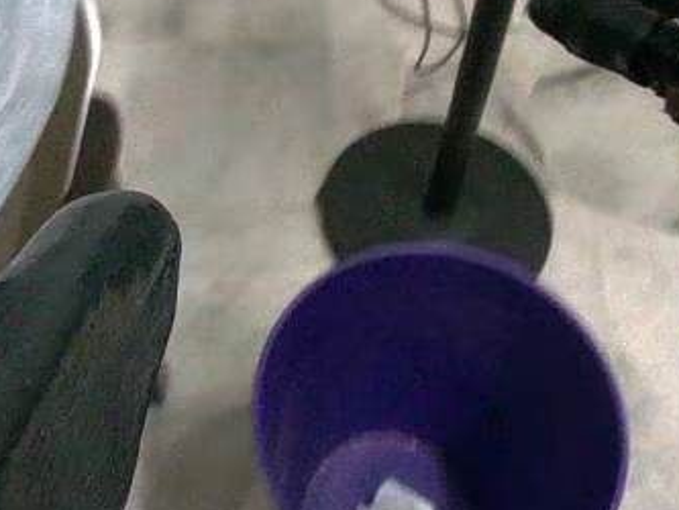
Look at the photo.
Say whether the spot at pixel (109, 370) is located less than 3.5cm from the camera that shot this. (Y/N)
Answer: N
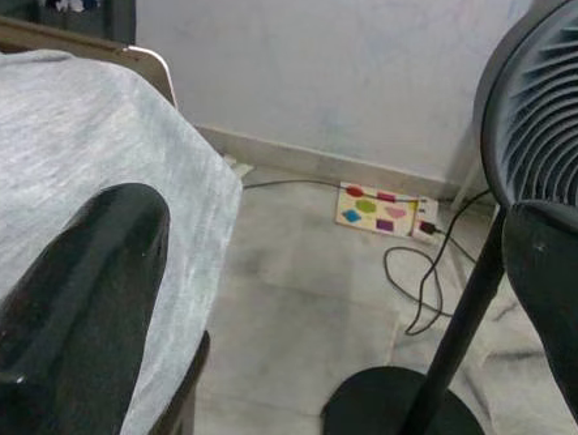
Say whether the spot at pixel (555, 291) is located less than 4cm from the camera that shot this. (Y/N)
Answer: N
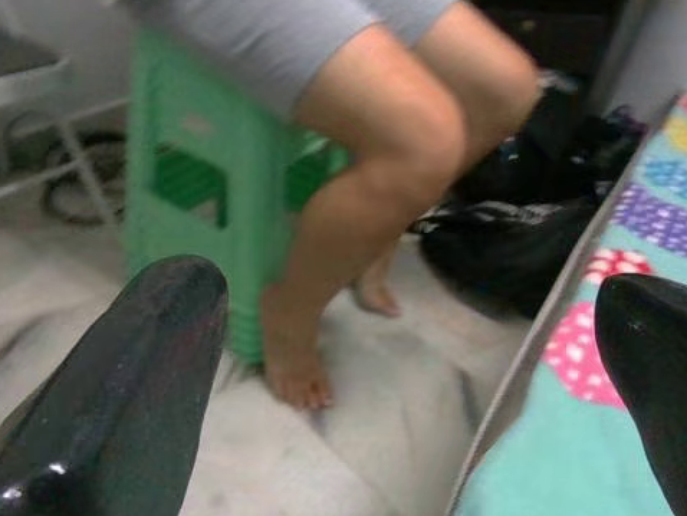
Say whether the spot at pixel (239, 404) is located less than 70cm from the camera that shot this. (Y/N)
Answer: N
